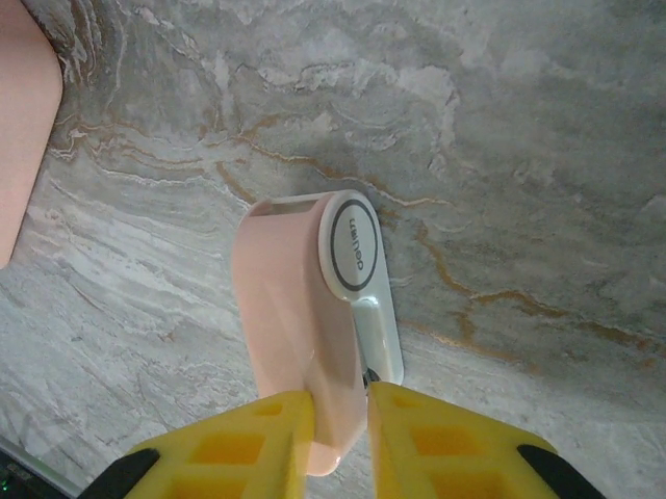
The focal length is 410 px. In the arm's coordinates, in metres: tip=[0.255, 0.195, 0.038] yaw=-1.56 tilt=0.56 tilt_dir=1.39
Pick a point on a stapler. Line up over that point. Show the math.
Stapler: pixel (283, 312)
Going straight down, the gripper lands at: (339, 403)
Error right in the image ≈ -0.010 m
Error up in the image ≈ 0.024 m
Image right, in the arm's axes = (cos(yaw), sin(yaw)) = (cos(-1.56), sin(-1.56)) = (0.011, -1.000)
Image up, in the arm's axes = (-sin(yaw), cos(yaw)) = (1.000, 0.011)
Move = error right * image right + error up * image up = -0.010 * (0.011, -1.000) + 0.024 * (1.000, 0.011) = (0.024, 0.010) m
Target = tip + move = (0.255, 0.195) + (0.024, 0.010) = (0.279, 0.205) m
Length of the move = sqrt(0.024^2 + 0.010^2) = 0.026 m
Lined up before moving (within 0.02 m)? 0.026 >= 0.02, so no
